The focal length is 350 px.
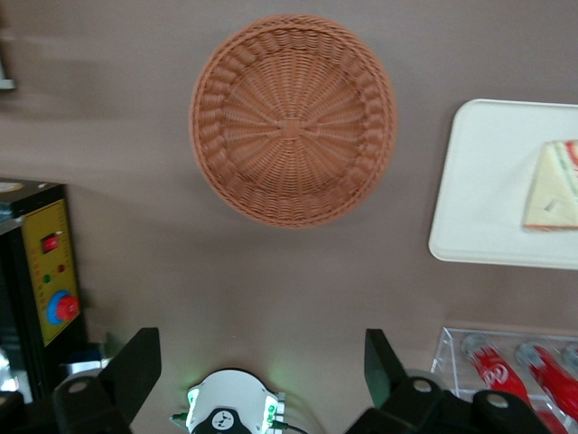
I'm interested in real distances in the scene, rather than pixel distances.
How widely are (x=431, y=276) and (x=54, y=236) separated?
2.127 feet

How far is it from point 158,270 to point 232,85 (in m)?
0.36

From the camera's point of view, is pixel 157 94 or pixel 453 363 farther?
pixel 453 363

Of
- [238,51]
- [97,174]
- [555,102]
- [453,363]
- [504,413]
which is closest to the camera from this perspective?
[504,413]

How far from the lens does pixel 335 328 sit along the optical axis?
67.3 centimetres

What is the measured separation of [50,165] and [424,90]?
2.029 ft

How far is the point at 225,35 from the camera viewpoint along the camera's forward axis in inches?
20.04

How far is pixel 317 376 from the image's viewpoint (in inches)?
28.10

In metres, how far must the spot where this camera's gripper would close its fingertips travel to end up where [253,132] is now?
0.43

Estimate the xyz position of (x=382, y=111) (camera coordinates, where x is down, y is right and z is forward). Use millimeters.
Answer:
(-153, 126, 485)

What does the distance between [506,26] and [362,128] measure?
23.9 centimetres

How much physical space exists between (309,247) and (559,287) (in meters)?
0.45

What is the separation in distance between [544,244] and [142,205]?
2.273ft

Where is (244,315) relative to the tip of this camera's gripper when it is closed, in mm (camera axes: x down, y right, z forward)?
(126, -78, 507)

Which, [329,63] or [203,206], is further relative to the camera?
[203,206]

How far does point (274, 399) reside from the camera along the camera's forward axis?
0.72 m

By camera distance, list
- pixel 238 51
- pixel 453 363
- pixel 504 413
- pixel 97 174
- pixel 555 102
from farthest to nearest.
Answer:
pixel 453 363 → pixel 97 174 → pixel 555 102 → pixel 238 51 → pixel 504 413

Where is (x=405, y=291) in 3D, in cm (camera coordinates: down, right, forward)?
(12.7, 20.9, 63.8)

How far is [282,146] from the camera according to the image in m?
0.55

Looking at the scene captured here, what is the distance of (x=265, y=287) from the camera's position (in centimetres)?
64.8

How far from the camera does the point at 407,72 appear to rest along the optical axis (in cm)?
51.5

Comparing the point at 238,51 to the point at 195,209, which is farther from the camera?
the point at 195,209

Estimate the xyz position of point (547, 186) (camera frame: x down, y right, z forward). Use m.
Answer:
(-0.056, 0.413, 0.561)

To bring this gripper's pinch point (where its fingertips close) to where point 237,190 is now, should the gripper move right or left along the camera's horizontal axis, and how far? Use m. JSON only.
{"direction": "left", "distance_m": 0.073}

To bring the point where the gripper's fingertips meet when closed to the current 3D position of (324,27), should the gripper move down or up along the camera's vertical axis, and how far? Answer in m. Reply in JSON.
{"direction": "up", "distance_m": 0.301}

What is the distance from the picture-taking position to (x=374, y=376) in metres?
0.13

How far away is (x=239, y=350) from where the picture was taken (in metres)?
0.70
